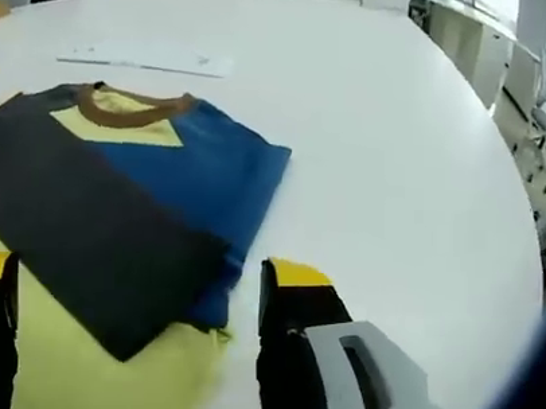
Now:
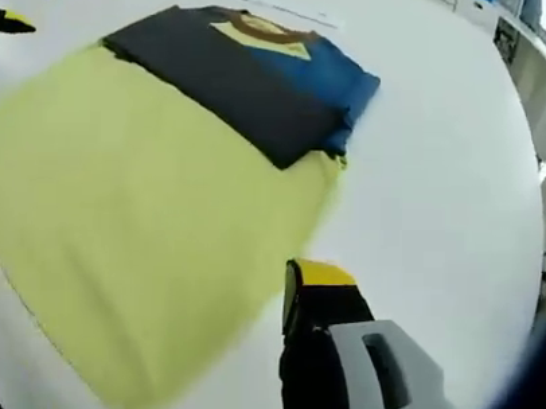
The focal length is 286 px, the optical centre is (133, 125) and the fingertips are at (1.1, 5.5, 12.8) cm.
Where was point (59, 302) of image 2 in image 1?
out of view
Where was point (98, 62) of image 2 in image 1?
out of view
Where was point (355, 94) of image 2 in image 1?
[249, 200]
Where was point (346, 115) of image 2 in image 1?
[228, 250]
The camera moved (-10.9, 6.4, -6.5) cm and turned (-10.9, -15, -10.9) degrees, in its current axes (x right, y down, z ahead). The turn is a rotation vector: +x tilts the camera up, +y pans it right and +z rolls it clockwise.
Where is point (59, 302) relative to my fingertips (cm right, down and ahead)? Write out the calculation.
Match in image 1: out of view, so can't triangulate
Estimated depth ≈ 14.9 cm
Right of the camera ≈ -4.6 cm
Down from the camera ≈ 10.9 cm
From the fingertips = (right, down, depth) - fingertips = (-4.6, 10.9, 14.9) - (1.1, 5.5, 12.8) = (-5.7, 5.4, 2.1) cm
Would closing now pinch that exact spot? no
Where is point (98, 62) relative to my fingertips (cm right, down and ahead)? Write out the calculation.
Match in image 1: out of view, so can't triangulate
Estimated depth ≈ 34.9 cm
Right of the camera ≈ -4.3 cm
Down from the camera ≈ -7.9 cm
From the fingertips = (right, down, depth) - fingertips = (-4.3, -7.9, 34.9) - (1.1, 5.5, 12.8) = (-5.4, -13.4, 22.1) cm
Would closing now pinch that exact spot? no
